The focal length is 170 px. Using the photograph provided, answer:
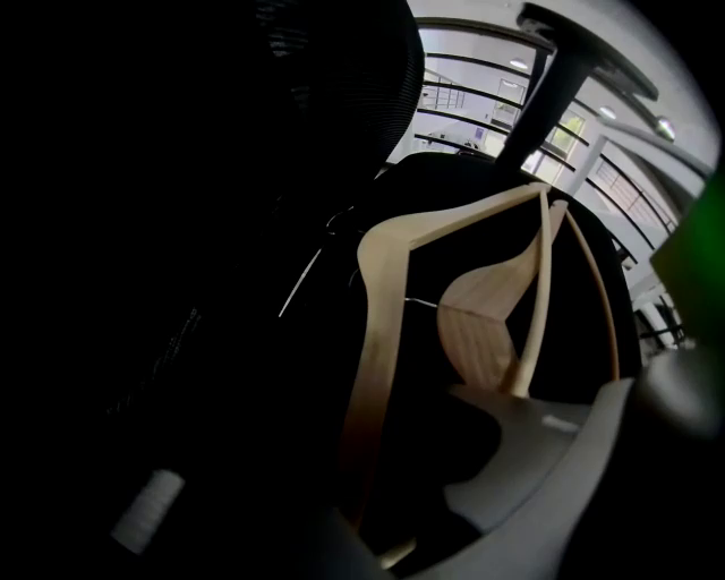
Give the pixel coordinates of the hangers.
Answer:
(380, 295)

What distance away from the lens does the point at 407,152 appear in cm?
82.3
